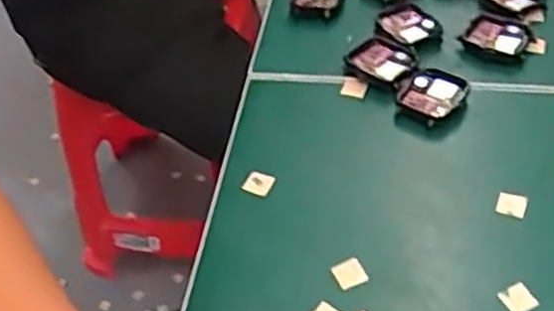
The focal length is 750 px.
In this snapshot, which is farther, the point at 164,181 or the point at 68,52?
the point at 164,181

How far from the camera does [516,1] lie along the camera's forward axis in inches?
21.68

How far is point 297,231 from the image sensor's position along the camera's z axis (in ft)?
1.416

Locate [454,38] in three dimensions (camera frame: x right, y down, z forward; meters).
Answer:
(0.124, -0.082, 0.528)

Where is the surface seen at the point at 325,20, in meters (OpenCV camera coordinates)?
(0.036, -0.099, 0.562)

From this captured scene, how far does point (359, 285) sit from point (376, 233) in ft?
0.134

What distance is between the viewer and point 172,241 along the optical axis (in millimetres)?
1205

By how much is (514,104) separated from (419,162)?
0.083 m

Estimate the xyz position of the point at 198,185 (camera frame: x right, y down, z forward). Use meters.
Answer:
(-0.150, 0.058, 1.459)

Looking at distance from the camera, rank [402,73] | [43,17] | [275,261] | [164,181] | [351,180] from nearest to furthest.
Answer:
[275,261]
[351,180]
[402,73]
[43,17]
[164,181]

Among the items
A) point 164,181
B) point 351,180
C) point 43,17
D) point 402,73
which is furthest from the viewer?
point 164,181

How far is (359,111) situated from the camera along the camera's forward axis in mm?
499

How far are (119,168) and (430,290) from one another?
1.154 meters

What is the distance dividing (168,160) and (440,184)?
41.72 inches

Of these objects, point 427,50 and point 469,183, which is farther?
point 427,50

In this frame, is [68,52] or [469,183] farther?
[68,52]

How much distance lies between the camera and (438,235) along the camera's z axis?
420mm

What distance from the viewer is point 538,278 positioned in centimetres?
39.0

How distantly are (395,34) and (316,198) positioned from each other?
0.152 meters

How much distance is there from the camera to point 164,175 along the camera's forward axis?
1.468 m

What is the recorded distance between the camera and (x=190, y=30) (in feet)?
2.806

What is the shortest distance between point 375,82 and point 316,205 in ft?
0.355

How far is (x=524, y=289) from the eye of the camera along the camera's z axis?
384 mm
